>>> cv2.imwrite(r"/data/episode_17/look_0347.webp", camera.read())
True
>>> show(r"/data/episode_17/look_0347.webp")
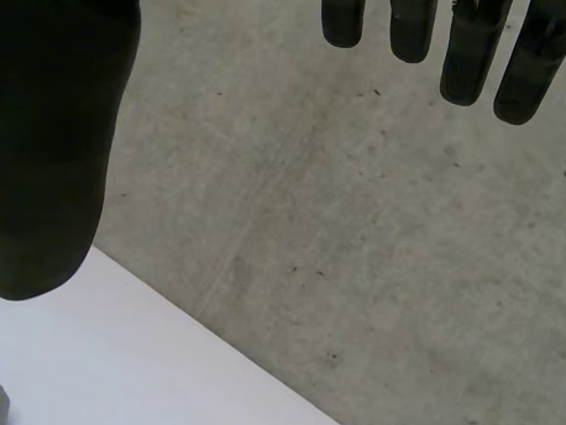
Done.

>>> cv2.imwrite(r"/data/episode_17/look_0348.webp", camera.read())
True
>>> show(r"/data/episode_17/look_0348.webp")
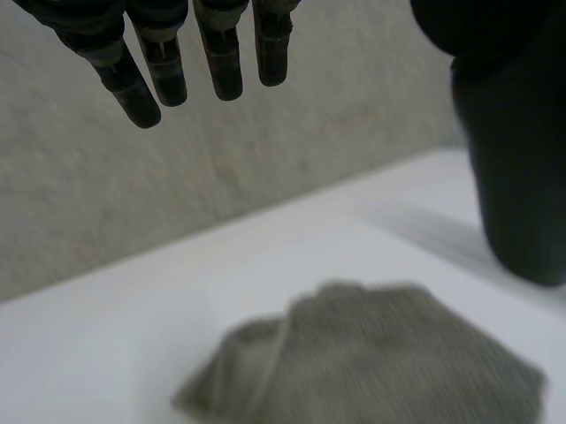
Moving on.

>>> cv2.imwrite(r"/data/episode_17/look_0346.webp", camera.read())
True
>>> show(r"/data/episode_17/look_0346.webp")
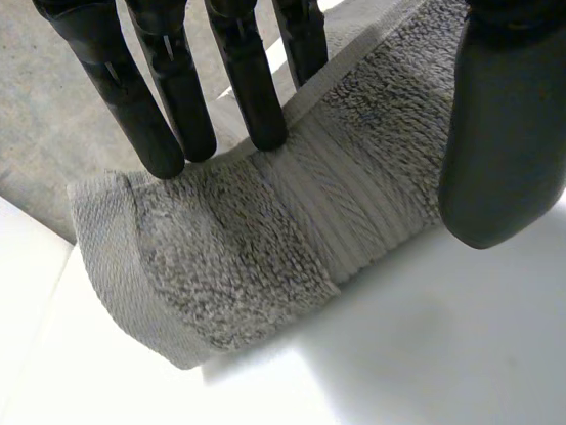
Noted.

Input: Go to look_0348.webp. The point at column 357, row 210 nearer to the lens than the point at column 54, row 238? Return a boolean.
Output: False
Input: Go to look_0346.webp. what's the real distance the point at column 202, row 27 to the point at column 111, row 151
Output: The distance from the point at column 202, row 27 to the point at column 111, row 151 is 9.2 inches.
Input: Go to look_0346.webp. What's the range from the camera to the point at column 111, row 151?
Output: The depth of the point at column 111, row 151 is 24.6 inches.
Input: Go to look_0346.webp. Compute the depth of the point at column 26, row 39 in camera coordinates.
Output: The camera is separated from the point at column 26, row 39 by 21.4 inches.
